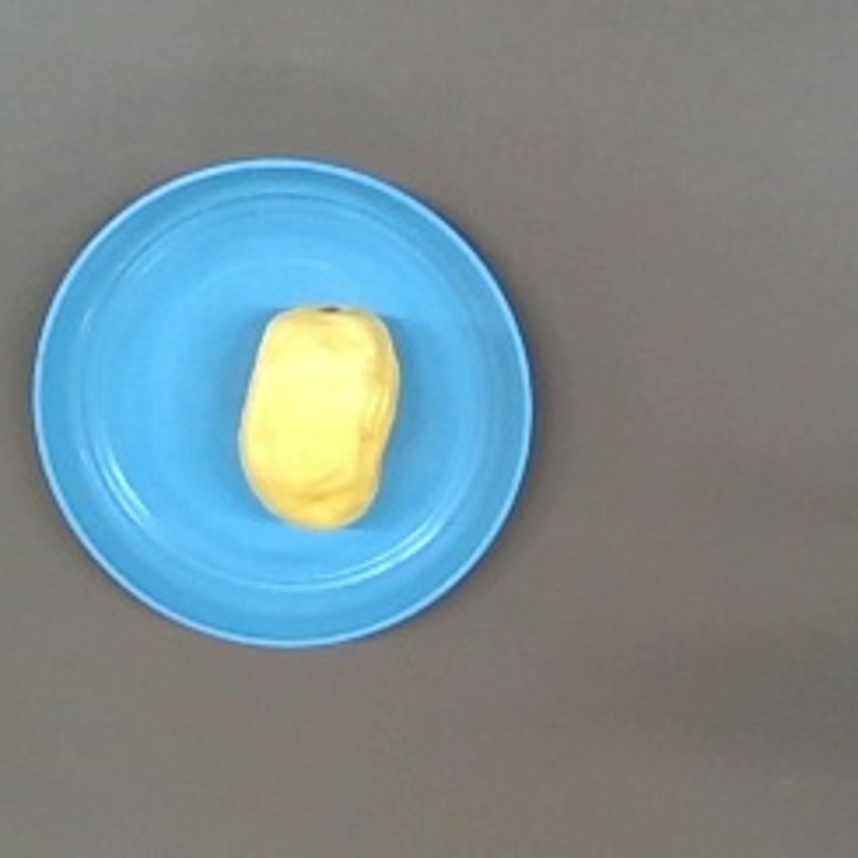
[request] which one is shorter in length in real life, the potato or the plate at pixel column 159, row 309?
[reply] the potato
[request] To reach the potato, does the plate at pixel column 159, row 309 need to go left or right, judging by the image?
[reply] right
